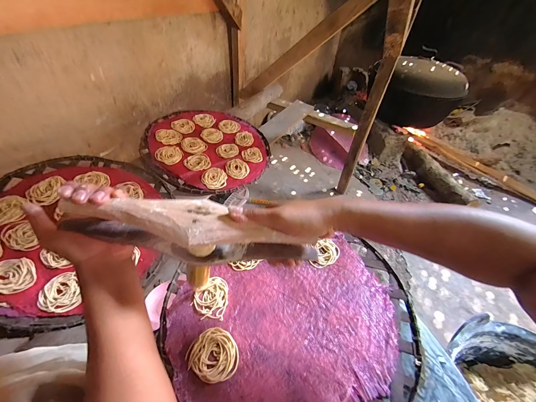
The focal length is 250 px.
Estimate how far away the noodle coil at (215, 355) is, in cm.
35.0
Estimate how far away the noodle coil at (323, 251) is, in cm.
49.0
